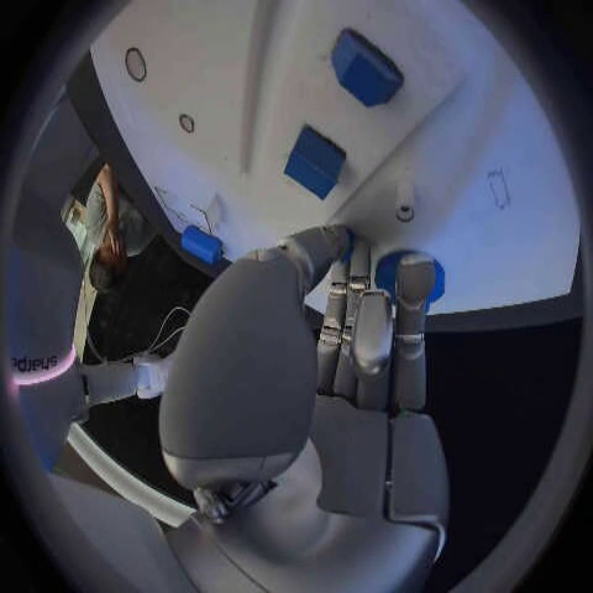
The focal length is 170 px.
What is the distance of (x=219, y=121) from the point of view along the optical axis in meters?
0.07

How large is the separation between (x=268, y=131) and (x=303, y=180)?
0.03 metres

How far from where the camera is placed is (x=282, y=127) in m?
0.07

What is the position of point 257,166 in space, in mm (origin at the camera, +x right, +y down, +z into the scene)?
(-27, -68, 95)

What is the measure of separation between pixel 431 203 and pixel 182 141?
0.16 metres

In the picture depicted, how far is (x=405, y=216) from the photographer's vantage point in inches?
2.69

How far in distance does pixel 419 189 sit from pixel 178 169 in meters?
0.18

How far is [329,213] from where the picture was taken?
10.6 centimetres

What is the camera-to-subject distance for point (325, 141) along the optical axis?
0.207 ft

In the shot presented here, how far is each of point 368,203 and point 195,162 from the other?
12.7cm

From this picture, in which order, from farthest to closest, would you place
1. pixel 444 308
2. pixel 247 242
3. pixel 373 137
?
pixel 247 242 > pixel 444 308 > pixel 373 137

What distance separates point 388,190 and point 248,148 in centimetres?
8.3

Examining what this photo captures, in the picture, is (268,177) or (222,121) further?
(268,177)

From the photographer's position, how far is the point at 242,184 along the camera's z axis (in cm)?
11.5

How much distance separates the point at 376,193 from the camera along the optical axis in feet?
0.27

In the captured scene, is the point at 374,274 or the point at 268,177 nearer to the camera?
the point at 268,177

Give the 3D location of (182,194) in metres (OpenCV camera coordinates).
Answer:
(-0.129, -0.091, 0.147)

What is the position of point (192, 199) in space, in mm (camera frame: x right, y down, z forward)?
(-118, -86, 153)

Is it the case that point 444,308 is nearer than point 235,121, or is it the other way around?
point 235,121

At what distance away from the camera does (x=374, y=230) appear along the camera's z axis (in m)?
0.11

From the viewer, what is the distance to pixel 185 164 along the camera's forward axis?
10.5 centimetres

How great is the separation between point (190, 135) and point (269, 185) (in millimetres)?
63

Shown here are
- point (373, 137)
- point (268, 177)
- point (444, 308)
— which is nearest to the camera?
point (373, 137)
